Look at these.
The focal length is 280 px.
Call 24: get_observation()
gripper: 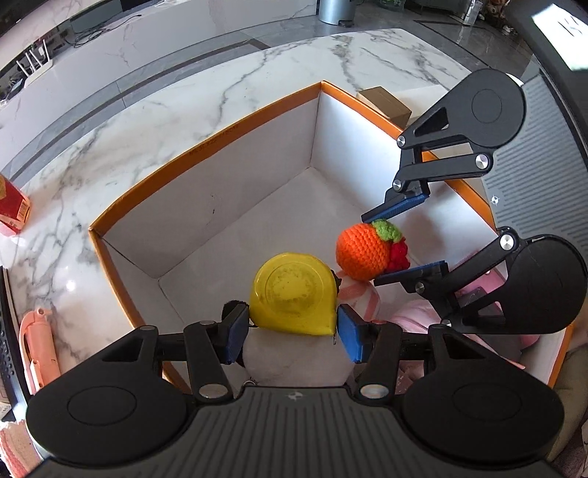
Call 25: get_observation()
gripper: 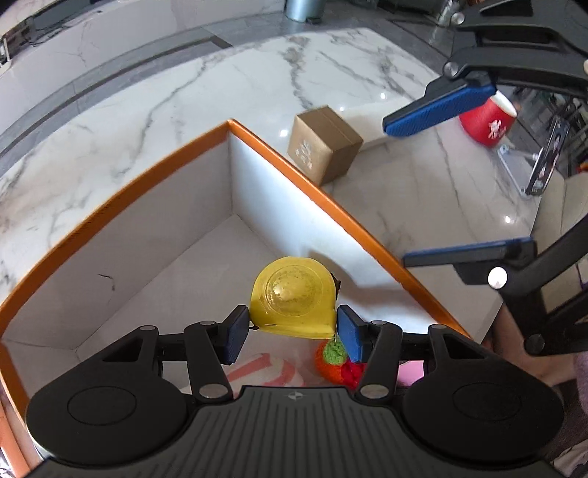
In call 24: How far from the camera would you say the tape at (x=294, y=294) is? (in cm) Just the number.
15.2

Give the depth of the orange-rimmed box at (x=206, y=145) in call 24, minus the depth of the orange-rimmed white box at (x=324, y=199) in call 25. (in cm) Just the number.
3.0

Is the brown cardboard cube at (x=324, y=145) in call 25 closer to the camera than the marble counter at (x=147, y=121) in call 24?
yes

